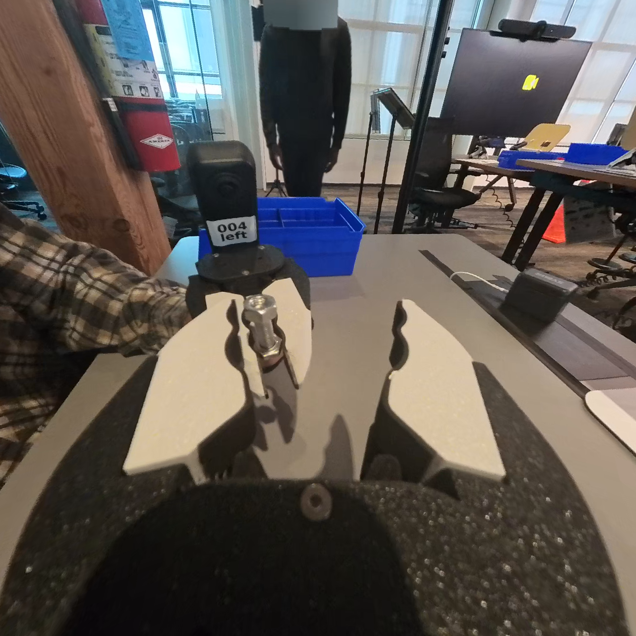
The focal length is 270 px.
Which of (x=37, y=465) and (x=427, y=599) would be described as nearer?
(x=427, y=599)

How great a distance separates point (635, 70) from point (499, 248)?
5.096 m

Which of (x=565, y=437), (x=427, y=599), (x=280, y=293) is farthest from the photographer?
(x=565, y=437)

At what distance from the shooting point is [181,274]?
20.22 inches

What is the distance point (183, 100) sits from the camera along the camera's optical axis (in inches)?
143.07

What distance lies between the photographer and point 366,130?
4.467m

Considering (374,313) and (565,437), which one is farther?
(374,313)

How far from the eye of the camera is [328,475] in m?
0.235

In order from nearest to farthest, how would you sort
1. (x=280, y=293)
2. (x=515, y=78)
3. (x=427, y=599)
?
(x=427, y=599), (x=280, y=293), (x=515, y=78)

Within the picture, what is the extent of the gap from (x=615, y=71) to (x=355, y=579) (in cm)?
781.0

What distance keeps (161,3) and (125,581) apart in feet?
17.728

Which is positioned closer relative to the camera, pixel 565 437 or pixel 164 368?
pixel 164 368

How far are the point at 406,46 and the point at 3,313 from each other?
5.690 meters

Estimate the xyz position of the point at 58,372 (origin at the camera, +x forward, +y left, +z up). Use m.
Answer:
(0.340, 0.331, -0.070)

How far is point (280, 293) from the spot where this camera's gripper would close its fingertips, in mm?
64

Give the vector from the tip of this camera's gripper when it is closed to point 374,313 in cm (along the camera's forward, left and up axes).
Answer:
(29.4, -9.3, -0.1)

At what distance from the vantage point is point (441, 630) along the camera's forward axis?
0.036 meters

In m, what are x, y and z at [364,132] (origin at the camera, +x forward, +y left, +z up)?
(4.476, -0.781, 3.109)

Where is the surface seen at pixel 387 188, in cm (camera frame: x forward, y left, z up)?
(478.6, -124.5, 231.4)

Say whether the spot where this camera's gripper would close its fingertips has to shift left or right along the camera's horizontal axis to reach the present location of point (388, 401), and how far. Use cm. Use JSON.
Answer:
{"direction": "right", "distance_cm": 1.9}

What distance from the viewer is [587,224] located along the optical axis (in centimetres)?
208.8

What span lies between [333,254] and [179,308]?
0.952 feet

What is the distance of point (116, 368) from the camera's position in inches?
12.71

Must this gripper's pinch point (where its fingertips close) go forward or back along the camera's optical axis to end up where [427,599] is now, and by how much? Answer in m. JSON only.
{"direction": "back", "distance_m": 0.105}

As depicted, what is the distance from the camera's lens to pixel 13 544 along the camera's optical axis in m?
0.191

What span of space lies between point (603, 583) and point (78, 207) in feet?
2.868

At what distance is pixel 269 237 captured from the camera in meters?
0.447
